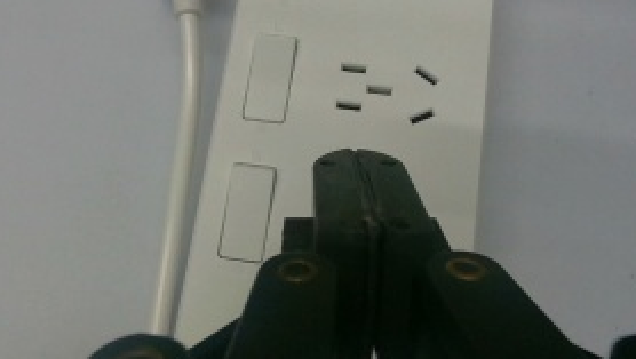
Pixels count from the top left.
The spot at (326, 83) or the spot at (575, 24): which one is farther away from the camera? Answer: The spot at (575, 24).
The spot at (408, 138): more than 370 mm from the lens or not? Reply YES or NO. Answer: NO
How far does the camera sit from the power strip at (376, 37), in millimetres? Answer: Roughly 159 mm from the viewpoint.
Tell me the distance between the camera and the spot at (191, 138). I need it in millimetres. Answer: 165 mm, roughly.
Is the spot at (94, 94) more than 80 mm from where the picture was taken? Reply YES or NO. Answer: YES
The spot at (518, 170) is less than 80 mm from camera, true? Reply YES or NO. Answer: NO
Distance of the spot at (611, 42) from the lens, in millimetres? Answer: Depth: 182 mm.
